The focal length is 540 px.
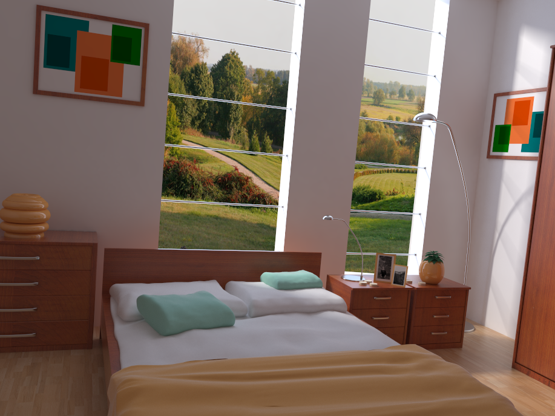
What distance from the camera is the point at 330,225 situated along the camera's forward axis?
3994 mm

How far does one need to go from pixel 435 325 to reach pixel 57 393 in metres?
2.33

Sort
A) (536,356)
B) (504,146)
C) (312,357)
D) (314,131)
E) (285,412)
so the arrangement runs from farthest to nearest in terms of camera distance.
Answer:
(504,146)
(314,131)
(536,356)
(312,357)
(285,412)

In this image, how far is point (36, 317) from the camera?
3.00 meters

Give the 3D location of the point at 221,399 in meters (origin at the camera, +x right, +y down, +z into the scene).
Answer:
(-0.20, 0.67, 1.88)

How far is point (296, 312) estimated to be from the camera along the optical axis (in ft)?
10.0

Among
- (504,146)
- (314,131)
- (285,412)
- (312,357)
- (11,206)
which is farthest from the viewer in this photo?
(504,146)

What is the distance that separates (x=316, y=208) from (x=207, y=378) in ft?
6.87

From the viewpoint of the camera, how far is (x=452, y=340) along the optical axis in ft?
11.9

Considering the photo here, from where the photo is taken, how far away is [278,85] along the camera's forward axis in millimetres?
5858

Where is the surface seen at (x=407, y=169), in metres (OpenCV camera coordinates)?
(1.48, -0.44, 6.08)

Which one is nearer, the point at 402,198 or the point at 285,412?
the point at 285,412

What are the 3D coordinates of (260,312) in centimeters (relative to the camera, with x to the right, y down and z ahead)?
(-9, 58, 296)

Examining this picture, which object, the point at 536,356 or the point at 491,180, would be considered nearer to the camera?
the point at 536,356

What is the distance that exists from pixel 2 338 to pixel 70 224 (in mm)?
778

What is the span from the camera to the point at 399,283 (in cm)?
345

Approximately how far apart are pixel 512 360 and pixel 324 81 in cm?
225

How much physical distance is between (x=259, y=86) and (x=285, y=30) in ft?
2.17

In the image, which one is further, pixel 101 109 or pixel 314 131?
pixel 314 131

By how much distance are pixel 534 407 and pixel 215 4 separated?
15.3ft

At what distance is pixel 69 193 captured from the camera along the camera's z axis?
11.0ft

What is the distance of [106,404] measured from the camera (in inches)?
96.7

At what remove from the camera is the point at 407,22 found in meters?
5.93
